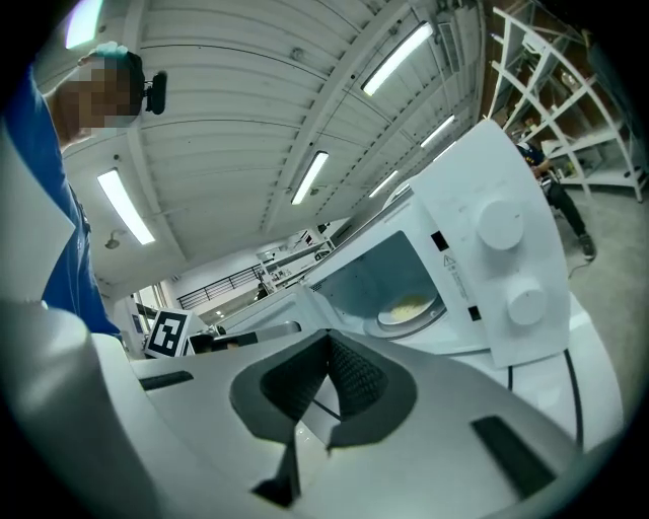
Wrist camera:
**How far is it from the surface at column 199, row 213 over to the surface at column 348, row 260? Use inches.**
109.2

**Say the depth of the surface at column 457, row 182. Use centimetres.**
9.5

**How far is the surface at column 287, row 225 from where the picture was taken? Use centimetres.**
379.9

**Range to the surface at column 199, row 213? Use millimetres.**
1983

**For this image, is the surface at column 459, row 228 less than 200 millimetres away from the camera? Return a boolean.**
true

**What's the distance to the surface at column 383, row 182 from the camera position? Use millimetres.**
4166

